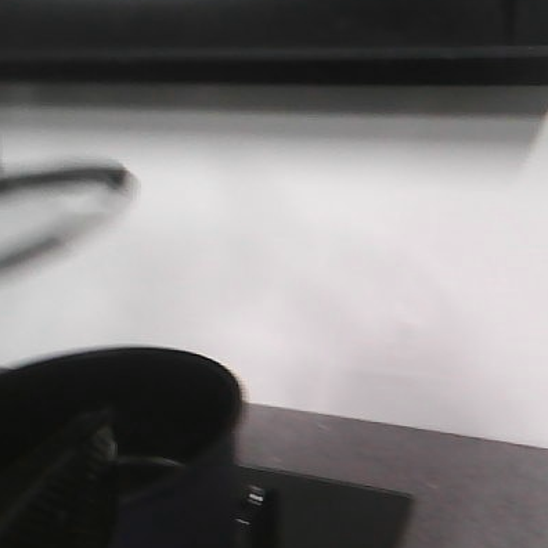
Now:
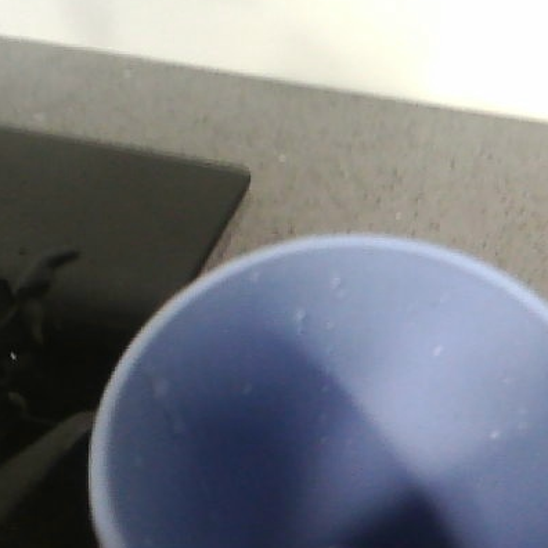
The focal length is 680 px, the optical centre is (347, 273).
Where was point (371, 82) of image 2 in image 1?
[485, 430]
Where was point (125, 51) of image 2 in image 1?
[320, 411]
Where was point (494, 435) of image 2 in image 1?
out of view
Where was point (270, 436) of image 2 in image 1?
out of view
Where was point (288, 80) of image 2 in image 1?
[428, 429]
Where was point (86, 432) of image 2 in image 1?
on the gripper
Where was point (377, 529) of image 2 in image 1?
out of view
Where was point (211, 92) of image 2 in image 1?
[379, 438]
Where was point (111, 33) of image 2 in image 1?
[313, 400]
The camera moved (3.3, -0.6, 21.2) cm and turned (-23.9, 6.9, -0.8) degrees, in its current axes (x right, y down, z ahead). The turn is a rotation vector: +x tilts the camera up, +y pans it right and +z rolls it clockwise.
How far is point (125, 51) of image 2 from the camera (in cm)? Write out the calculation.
Match in image 1: (320, 411)
Lens distortion: small
Without the rotation = (320, 411) rotated by (23.9, -6.9, 0.8) degrees = (236, 122)
Shift in x = 236 - 125 = 111 px
Pixels from centre = 236 - 347 = -111 px
Depth = (focal length * move right - pixels from centre * move ahead) / shift = (680 * 3.3 - (-111) * 21.2) / 111 = (2244 - (-2353.2)) / 111 = 4597.2 / 111 = 41.4 cm
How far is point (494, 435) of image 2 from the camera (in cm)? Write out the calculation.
Match in image 1: out of view, so can't triangulate
Depth by eye: about 12.2 cm
